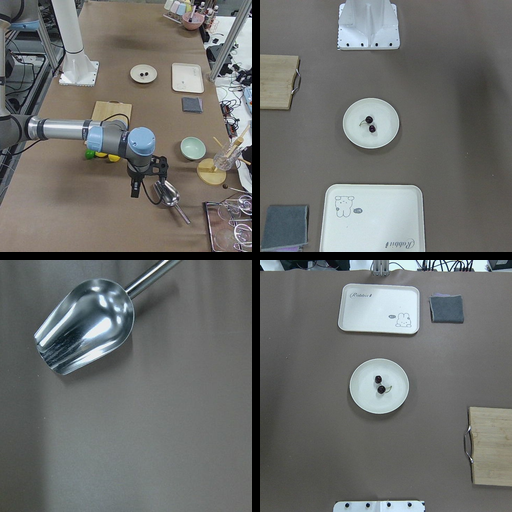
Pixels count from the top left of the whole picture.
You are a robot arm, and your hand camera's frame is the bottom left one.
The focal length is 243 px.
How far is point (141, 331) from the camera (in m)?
0.365
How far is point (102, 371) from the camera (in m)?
0.363
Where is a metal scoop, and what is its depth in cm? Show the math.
Location: (84, 325)
Endpoints: (82, 282), (131, 328)
Size in pixels = √((131 − 82)² + (328 − 282)²) = 67 px
Actual size ≈ 9.1 cm
Depth = focal length × actual size / size in pixels = 243 × 9.1 / 67 = 33.0 cm
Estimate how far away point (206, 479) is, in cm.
37.7
